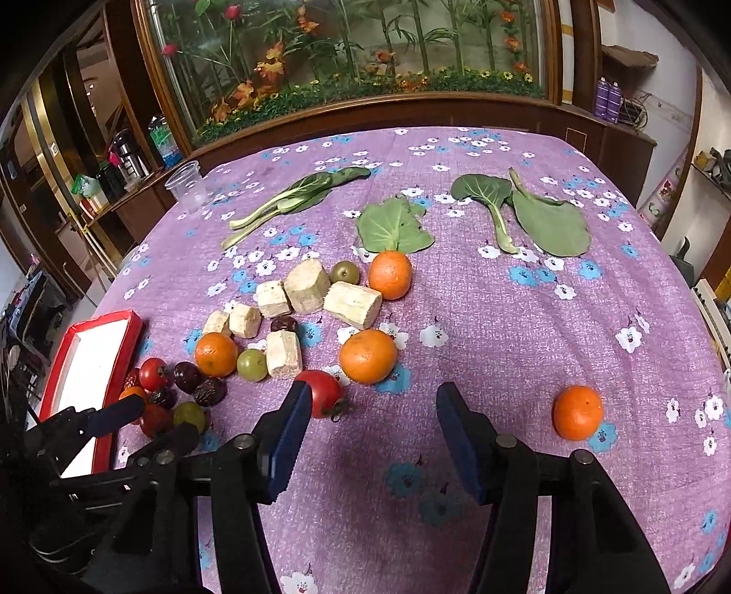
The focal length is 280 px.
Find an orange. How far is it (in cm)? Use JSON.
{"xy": [369, 353], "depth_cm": 16.4}
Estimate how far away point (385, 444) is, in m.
0.155
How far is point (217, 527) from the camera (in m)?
0.041
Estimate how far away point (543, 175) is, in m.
0.324
